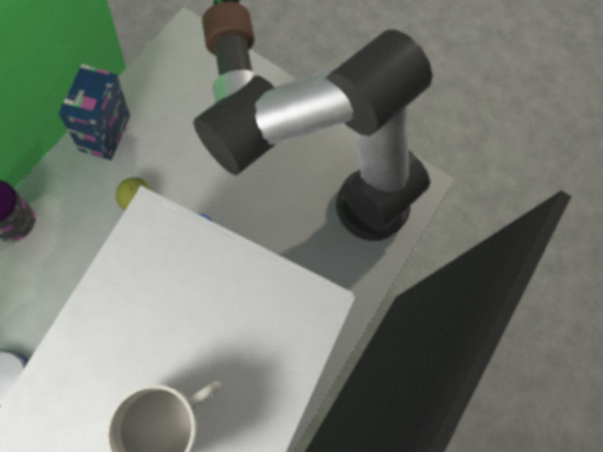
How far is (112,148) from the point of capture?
106.9 cm

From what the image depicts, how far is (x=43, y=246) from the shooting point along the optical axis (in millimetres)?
1031

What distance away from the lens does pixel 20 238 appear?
1.02 m

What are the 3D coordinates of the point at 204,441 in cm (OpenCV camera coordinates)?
(-10.5, 23.3, 68.0)

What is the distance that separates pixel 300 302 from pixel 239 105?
0.937 ft

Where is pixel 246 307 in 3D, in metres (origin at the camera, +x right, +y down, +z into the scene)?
(-0.065, 0.096, 0.725)

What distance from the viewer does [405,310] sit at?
66.60 inches

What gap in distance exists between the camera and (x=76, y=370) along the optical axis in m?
0.68

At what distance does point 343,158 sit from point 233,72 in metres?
0.34

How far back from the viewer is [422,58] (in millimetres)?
787

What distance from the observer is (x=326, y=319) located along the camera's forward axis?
2.404 ft

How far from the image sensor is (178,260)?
0.73 metres

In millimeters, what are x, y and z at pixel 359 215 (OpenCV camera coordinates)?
(100, -18, 1040)

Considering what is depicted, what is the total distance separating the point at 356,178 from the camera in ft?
3.22
